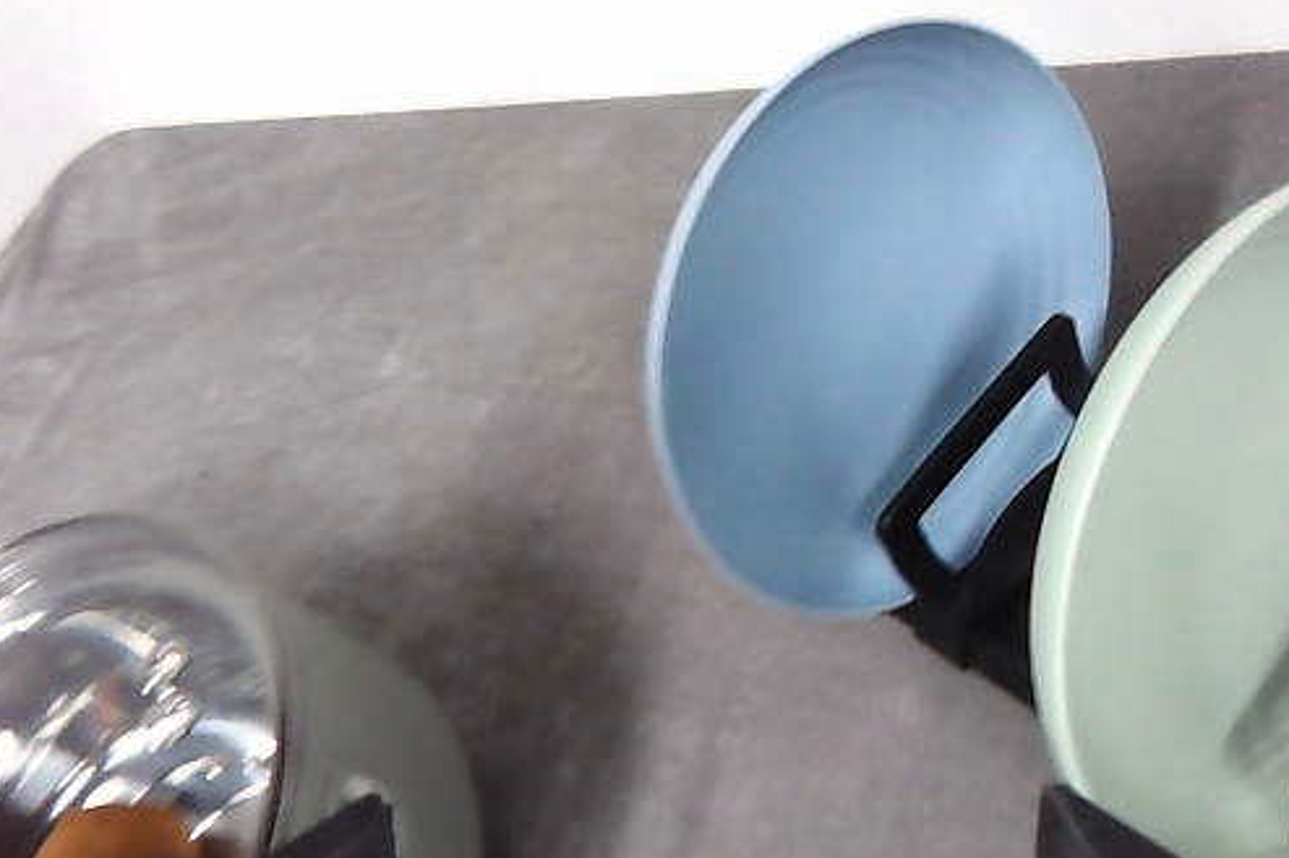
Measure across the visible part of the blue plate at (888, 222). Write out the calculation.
Actual size ≈ 19.3 cm
Edges: (694, 525), (1048, 70)
Size in pixels = √((1048 - 694)² + (525 - 70)²) = 576 px
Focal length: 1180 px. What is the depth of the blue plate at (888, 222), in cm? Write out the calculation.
Depth = focal length × actual size / size in pixels = 1180 × 19.3 / 576 = 39.5 cm
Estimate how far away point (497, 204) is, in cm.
70.5
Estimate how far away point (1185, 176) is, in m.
0.529
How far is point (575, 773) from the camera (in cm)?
48.9
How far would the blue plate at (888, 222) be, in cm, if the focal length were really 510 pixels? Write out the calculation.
Depth = focal length × actual size / size in pixels = 510 × 19.3 / 576 = 17.1 cm
